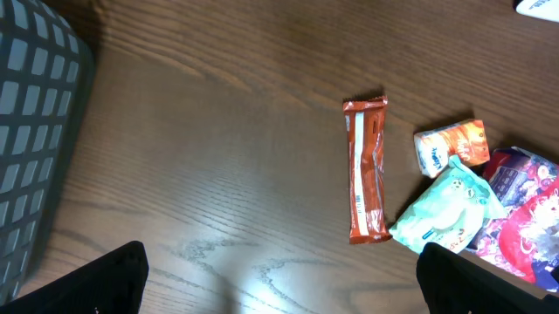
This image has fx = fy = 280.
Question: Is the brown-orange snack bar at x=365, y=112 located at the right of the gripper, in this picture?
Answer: yes

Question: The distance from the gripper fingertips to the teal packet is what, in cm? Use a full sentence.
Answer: The gap from the gripper tips to the teal packet is around 29.9 centimeters.

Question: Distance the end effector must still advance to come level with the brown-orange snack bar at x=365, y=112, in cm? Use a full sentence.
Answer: Along the tool axis, the brown-orange snack bar at x=365, y=112 sits beyond the tool tip by 25.5 centimeters.

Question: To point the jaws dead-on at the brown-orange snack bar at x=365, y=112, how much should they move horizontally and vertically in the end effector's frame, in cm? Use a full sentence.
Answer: The sideways and vertical offset from the gripper's axis to the brown-orange snack bar at x=365, y=112 is 10.0 centimeters right and 2.8 centimeters down.

